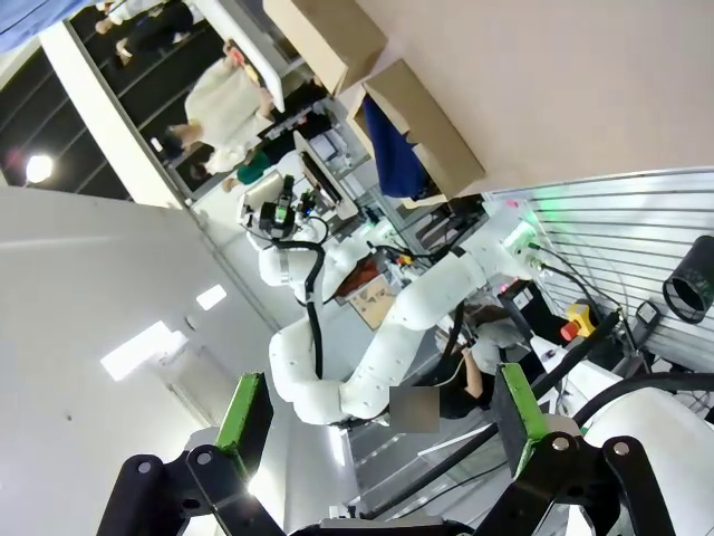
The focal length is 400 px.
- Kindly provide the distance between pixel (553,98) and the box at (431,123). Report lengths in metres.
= 0.27
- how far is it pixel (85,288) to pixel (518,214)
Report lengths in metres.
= 2.58
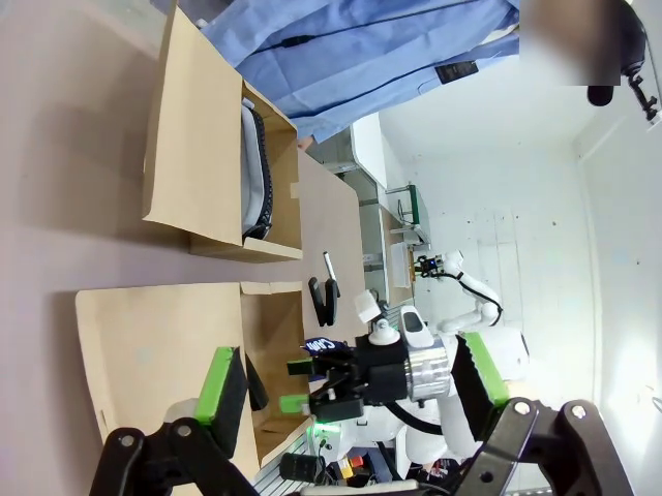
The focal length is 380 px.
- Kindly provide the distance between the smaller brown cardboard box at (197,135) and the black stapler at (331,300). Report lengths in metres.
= 0.58
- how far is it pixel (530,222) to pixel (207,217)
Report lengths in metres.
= 3.62
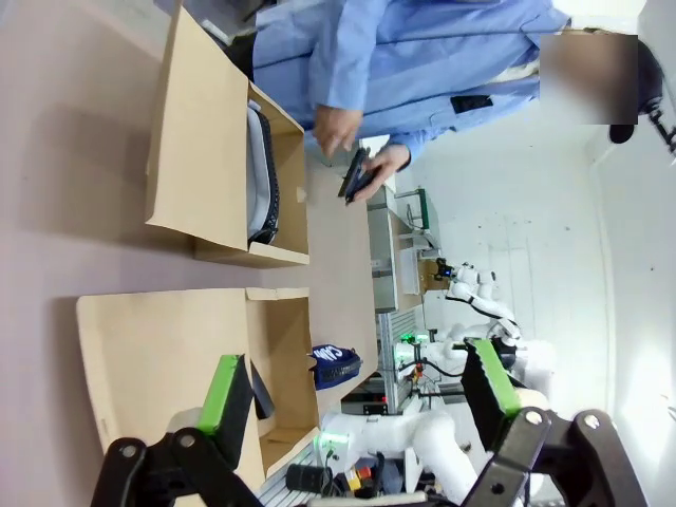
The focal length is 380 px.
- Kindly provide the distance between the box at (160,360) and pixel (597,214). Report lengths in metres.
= 3.96
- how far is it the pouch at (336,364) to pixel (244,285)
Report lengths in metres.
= 0.29
